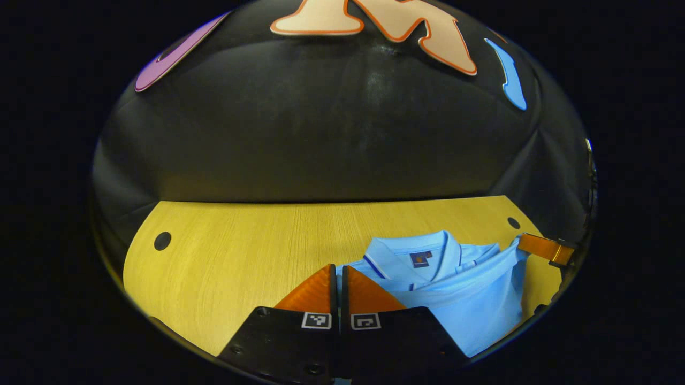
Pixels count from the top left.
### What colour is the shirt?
The shirt is light blue.

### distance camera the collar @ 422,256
About 0.214 metres from the camera.

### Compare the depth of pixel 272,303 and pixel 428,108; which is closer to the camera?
I'd say pixel 272,303.

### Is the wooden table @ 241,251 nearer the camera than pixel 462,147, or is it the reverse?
The wooden table @ 241,251 is nearer.

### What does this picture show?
A fisheye view from a gripper shows a collared shirt lying on a wooden tabletop in front of a dark backdrop.

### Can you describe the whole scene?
A light blue collared shirt lies towards the right of a pale wooden table, with an orange gripper-like finger at its right edge. Behind the table is a black surface with large colourful letter-like shapes along the top. Two orange and black gripper fingers with square black and white markers reach in from the bottom.

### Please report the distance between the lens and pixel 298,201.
It's 0.297 metres away.

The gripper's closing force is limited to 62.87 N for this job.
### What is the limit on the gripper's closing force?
The closing force is limited to 62.87 N.

